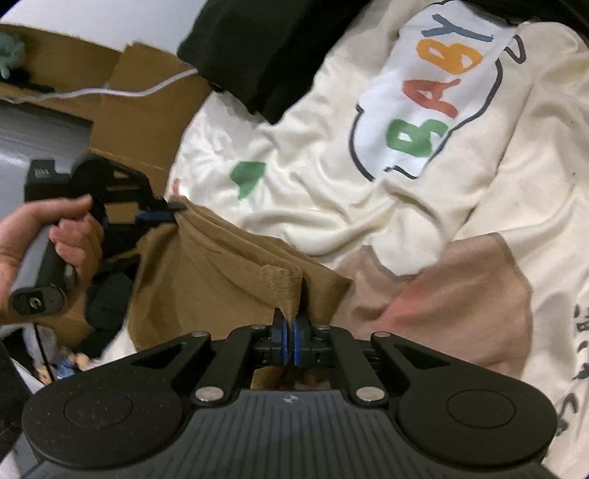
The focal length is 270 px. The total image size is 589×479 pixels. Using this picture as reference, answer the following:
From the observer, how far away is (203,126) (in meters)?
0.41

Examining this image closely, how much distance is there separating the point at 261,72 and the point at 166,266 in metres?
0.27

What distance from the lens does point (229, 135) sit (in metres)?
0.35

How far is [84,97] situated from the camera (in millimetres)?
551

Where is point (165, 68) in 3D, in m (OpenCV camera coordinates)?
(-0.231, -0.335, 0.384)

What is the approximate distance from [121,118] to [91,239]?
1.223ft

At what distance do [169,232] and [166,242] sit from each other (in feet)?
0.06

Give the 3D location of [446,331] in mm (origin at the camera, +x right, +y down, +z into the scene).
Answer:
(72, 37, 109)

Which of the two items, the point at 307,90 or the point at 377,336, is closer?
the point at 377,336

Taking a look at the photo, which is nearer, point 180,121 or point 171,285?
point 171,285

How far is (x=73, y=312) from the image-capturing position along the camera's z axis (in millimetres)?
705

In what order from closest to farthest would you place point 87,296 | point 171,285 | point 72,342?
point 171,285, point 87,296, point 72,342

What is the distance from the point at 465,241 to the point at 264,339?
94 millimetres

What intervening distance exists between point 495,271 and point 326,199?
0.385 ft

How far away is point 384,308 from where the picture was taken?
0.14 m

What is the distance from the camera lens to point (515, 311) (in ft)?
0.29

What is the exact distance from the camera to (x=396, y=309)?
0.12 metres

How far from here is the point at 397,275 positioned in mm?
131

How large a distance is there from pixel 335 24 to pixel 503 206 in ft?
0.65

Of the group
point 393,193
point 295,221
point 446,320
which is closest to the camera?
point 446,320

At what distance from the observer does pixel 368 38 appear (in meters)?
0.17

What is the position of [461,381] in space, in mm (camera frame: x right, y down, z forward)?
(43, 33, 55)

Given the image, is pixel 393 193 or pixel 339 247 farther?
pixel 339 247
